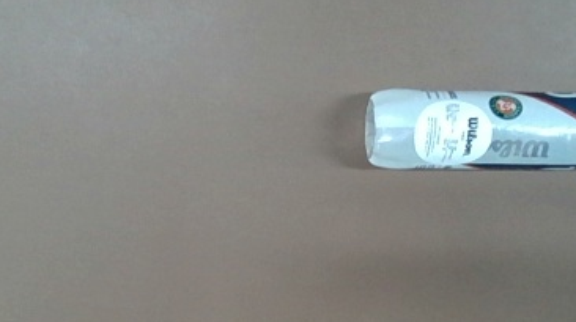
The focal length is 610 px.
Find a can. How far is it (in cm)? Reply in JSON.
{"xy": [476, 129], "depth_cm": 54.8}
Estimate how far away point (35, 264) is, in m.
0.648
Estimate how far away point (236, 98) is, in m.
0.617
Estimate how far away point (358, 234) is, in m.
0.641
